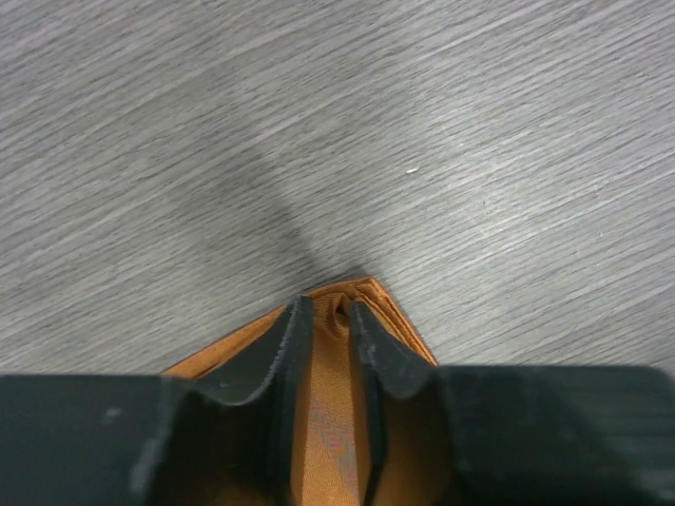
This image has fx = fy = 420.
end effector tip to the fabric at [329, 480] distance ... 0.09 m
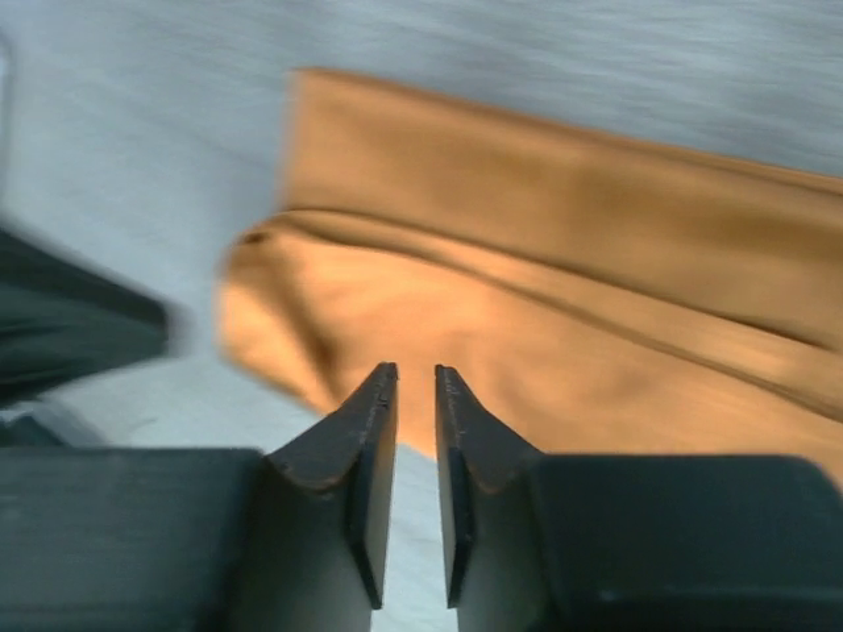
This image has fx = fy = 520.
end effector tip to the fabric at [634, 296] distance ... 0.10 m
